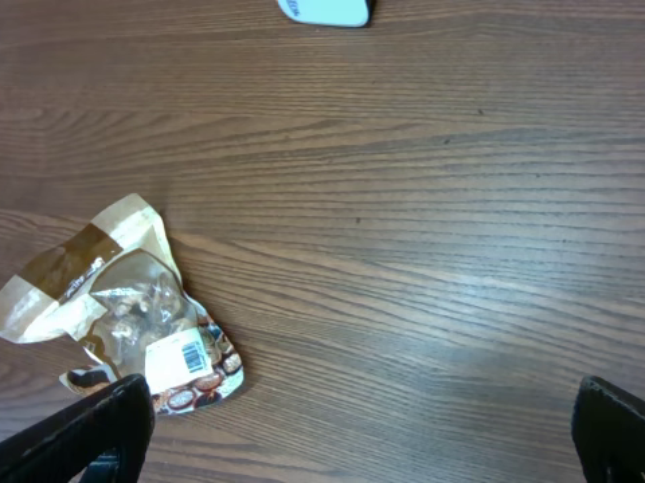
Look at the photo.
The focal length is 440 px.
**Question:** What is the Euclidean distance from the gripper fingertips to the white barcode label at (178, 357), in inches?
**Answer:** Around 11.9 inches, I'd say.

